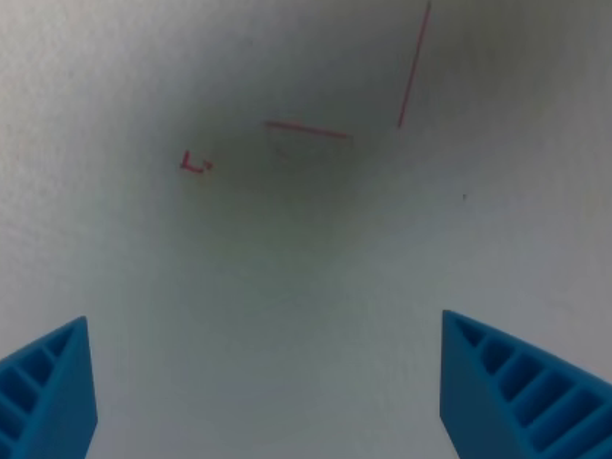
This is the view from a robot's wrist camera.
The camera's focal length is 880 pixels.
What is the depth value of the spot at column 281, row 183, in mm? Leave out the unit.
341
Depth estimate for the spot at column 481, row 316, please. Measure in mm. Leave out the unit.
366
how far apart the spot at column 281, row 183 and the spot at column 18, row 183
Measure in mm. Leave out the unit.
100
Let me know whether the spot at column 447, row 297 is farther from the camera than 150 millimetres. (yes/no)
yes
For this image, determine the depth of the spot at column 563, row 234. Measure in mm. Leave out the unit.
356
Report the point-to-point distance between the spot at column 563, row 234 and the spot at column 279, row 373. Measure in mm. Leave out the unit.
126
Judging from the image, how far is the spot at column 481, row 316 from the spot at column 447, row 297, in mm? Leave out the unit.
17
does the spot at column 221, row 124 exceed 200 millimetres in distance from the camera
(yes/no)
yes
